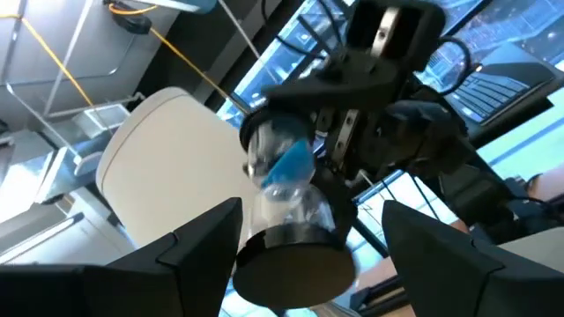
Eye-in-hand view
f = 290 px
<question>Figure out the three-component gripper-frame offset to the black disc at [294, 273].</question>
<answer>0.7 centimeters left, 1.2 centimeters down and 2.1 centimeters back</answer>
